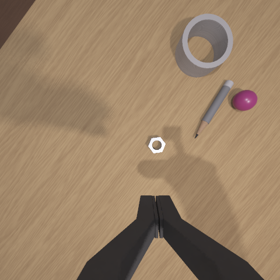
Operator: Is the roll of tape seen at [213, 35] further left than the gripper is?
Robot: nope
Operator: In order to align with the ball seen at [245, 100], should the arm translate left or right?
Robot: Right, I think.
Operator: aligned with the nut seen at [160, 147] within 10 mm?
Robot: nope
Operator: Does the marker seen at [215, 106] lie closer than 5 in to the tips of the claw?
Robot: nope
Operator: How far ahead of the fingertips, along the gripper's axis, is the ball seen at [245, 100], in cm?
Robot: 17.9 cm forward.
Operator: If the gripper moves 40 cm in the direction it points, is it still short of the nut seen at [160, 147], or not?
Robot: nope
